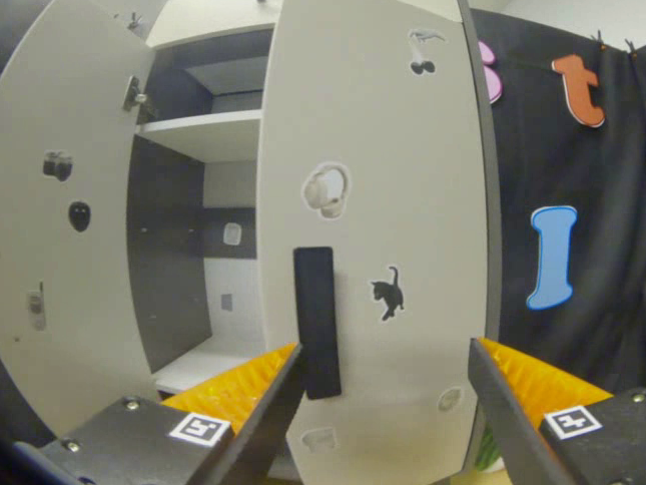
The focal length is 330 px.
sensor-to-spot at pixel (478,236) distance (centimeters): 34
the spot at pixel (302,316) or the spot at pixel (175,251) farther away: spot at pixel (175,251)
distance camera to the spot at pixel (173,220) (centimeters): 58
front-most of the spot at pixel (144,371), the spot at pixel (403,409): spot at pixel (403,409)
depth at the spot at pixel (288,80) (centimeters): 27
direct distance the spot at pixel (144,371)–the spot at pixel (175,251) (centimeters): 27
